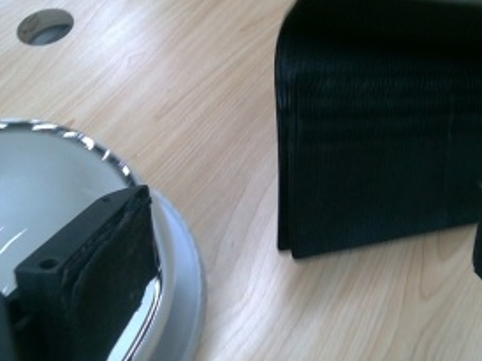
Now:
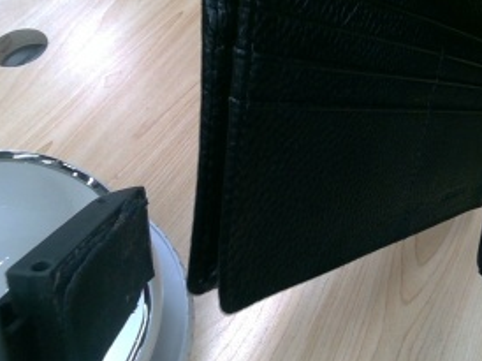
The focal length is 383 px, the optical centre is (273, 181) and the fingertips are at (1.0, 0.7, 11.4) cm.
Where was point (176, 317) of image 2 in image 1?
[188, 300]
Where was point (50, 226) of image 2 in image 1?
[68, 201]
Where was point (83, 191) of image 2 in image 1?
[100, 165]
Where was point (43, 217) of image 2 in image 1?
[62, 191]
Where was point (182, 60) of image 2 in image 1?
[204, 43]
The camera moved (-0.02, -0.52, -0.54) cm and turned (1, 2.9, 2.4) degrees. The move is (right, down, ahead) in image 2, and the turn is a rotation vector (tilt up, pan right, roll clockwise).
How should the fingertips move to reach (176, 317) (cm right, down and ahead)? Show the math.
In image 1: (188, 300)
Lens distortion: small
Without the rotation = (188, 300) rotated by (-1, -2.9, -2.4) degrees = (172, 313)
Disparity in x = 172 - 176 = -4 px, too small to triangulate
Estimated depth ≈ 21.3 cm
Right of the camera = (x - centre x) · depth / focal length = (176 - 273) · 21.3 / 383 = -5.4 cm
Down from the camera = (y - centre y) · depth / focal length = (317 - 181) · 21.3 / 383 = 7.6 cm
From the fingertips = (right, down, depth) - fingertips = (-5.4, 7.6, 21.3) - (1.0, 0.7, 11.4) = (-6.4, 6.9, 9.9) cm
Between the fingers? no
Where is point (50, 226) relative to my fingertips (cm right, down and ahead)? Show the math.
In image 1: (68, 201)
Lens distortion: small
Without the rotation = (68, 201) rotated by (-1, -2.9, -2.4) degrees = (43, 218)
Disparity in y = 218 - 226 = -8 px, too small to triangulate
Estimated depth ≈ 19.9 cm
Right of the camera = (x - centre x) · depth / focal length = (50 - 273) · 19.9 / 383 = -11.6 cm
Down from the camera = (y - centre y) · depth / focal length = (226 - 181) · 19.9 / 383 = 2.3 cm
From the fingertips = (right, down, depth) - fingertips = (-11.6, 2.3, 19.9) - (1.0, 0.7, 11.4) = (-12.6, 1.6, 8.5) cm
Between the fingers? no
